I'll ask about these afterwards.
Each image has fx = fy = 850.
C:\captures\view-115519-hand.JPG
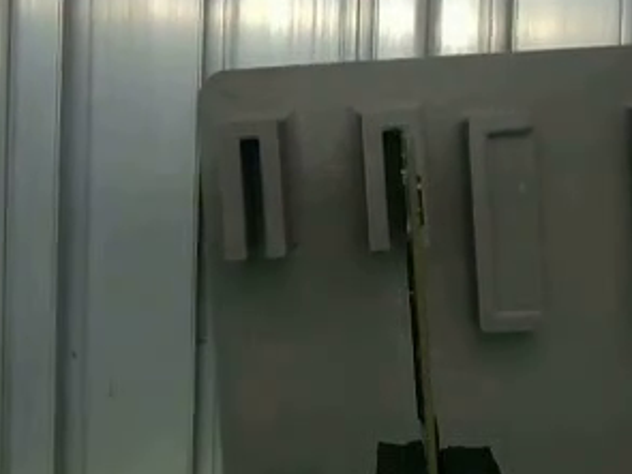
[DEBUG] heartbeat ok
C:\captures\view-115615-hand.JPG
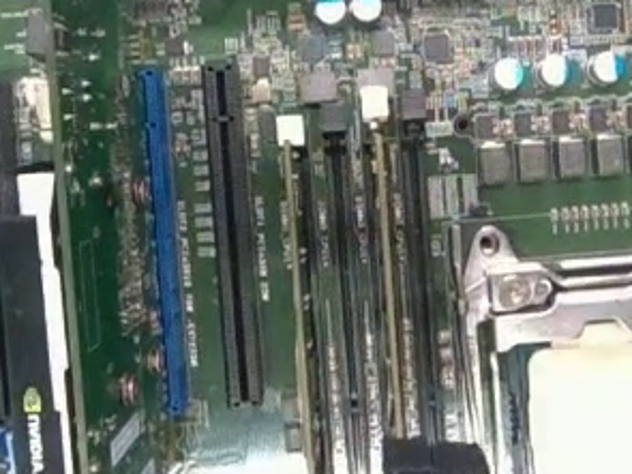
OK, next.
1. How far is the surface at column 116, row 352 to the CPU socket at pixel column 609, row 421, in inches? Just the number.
5.0
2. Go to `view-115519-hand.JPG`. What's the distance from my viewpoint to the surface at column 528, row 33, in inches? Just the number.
9.3
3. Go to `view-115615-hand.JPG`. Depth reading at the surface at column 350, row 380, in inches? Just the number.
9.2
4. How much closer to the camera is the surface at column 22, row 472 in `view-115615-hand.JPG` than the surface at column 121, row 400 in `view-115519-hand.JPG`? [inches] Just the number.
3.3
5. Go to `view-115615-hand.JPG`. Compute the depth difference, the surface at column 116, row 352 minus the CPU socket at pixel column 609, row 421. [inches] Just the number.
-1.6
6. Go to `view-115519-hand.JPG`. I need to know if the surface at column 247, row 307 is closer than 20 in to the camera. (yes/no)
yes
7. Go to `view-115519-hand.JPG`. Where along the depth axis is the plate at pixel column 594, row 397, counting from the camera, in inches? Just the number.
9.4
